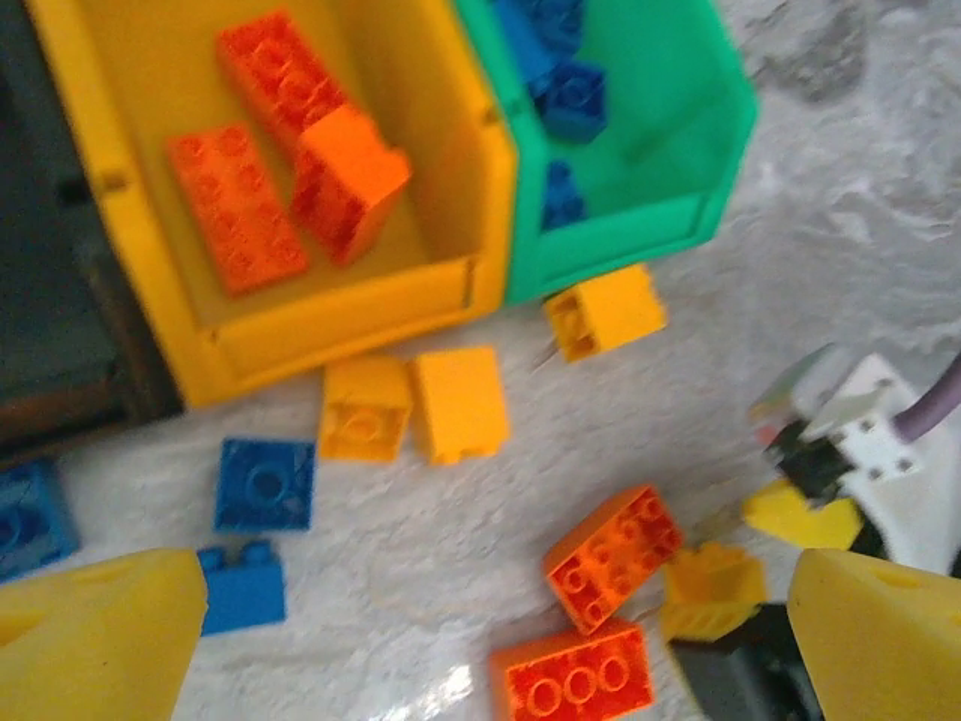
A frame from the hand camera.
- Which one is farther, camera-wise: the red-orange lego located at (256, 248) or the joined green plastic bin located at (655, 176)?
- The joined green plastic bin.
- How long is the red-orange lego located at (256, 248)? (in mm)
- Around 64mm.
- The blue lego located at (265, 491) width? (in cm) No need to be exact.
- Around 3cm.
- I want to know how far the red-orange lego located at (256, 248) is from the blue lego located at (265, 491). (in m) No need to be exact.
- Around 0.09m.
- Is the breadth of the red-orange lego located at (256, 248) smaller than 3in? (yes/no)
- Yes.
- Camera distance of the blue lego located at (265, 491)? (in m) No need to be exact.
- Around 0.21m.
